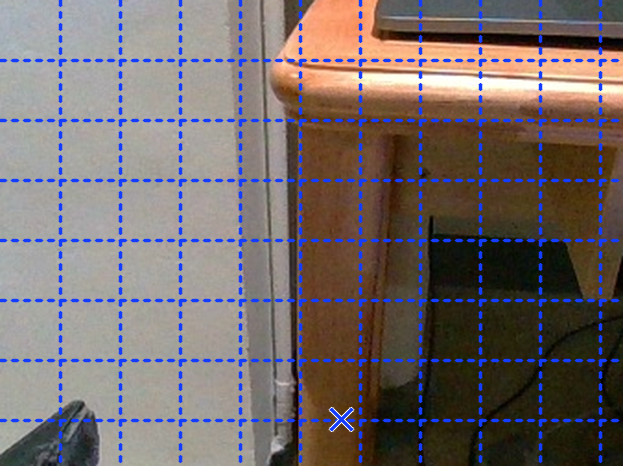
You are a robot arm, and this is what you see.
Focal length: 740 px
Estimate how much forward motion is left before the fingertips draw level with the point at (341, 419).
The point at (341, 419) is 23.8 centimetres ahead.
